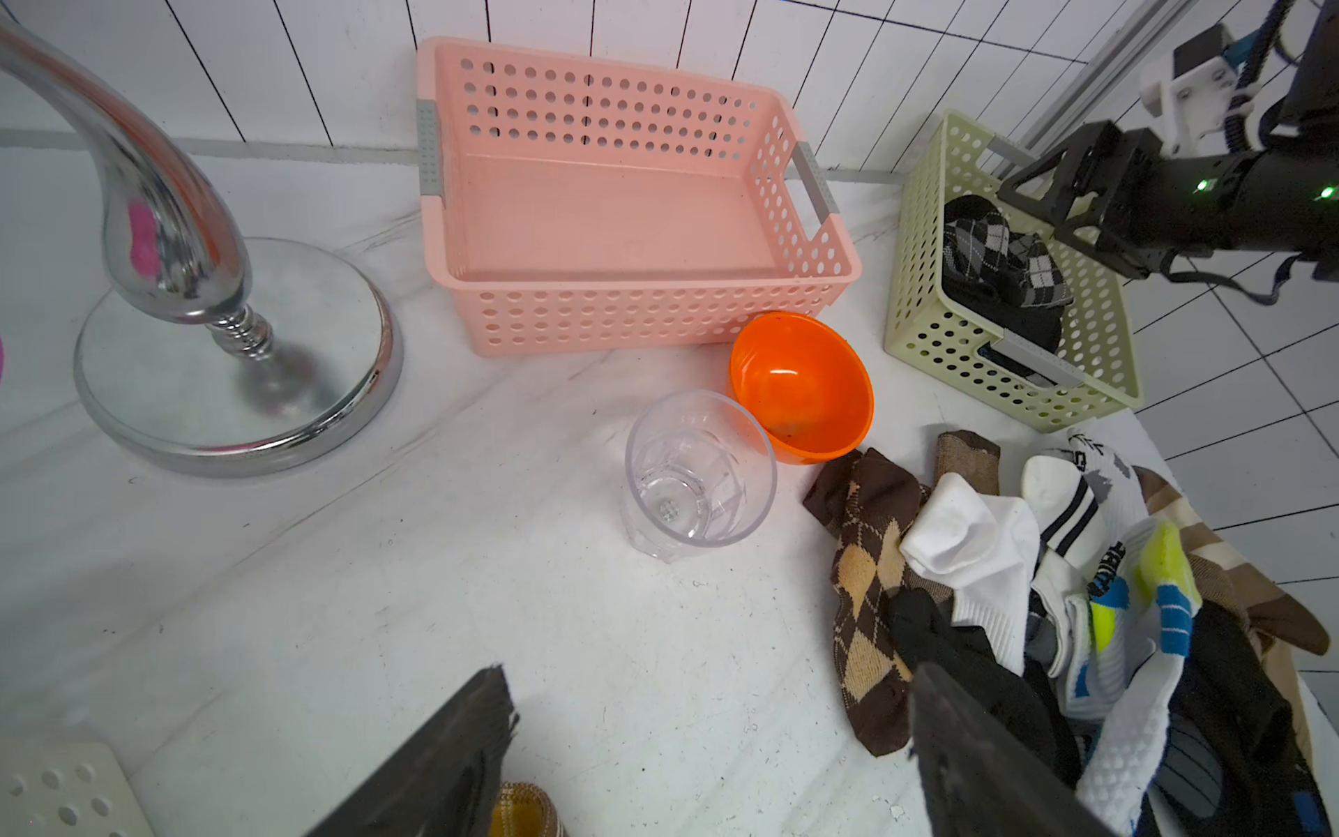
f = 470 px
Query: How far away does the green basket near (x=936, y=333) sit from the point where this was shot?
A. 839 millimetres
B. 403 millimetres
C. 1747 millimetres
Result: B
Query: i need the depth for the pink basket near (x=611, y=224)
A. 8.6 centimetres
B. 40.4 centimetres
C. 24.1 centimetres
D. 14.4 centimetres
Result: B
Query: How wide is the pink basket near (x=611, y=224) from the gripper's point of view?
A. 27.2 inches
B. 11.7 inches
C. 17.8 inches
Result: B
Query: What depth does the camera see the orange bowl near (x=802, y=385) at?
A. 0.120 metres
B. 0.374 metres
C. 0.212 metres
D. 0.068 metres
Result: B
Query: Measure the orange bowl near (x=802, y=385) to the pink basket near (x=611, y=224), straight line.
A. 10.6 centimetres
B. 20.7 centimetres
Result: B
